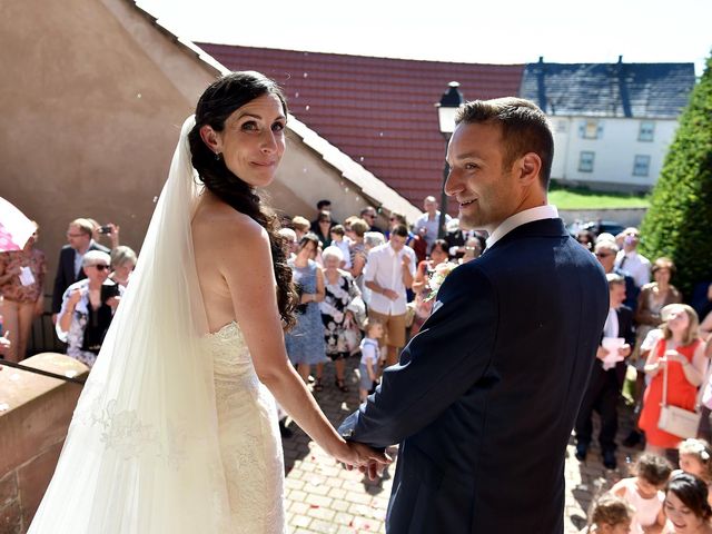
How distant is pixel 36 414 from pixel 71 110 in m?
6.98

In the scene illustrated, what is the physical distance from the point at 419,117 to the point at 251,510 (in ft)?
43.4

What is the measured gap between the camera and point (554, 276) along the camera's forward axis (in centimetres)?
170

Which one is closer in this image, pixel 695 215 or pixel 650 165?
pixel 695 215

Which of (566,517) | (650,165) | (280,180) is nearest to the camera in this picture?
(566,517)

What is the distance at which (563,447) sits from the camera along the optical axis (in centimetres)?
196

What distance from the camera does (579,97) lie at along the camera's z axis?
44.8m

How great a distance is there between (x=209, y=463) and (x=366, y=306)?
6.02 m

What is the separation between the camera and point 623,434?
648 centimetres

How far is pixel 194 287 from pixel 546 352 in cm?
134

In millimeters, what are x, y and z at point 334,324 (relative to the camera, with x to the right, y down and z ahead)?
(-271, 716, 6883)

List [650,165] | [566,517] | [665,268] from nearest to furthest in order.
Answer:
[566,517]
[665,268]
[650,165]

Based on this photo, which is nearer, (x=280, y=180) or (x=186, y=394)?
(x=186, y=394)

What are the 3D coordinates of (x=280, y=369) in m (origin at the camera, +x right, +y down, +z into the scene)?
(-0.30, 0.41, 2.17)

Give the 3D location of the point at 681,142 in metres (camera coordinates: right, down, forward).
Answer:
(4.89, -1.86, 8.27)

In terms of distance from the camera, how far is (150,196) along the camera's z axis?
9125 millimetres

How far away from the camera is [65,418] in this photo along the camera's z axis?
3.33 meters

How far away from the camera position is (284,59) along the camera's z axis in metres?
14.9

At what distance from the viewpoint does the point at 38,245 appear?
9.10 m

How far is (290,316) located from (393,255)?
4762 millimetres

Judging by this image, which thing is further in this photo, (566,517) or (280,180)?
(280,180)

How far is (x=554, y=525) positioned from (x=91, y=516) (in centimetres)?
177

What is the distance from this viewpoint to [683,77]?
4331cm
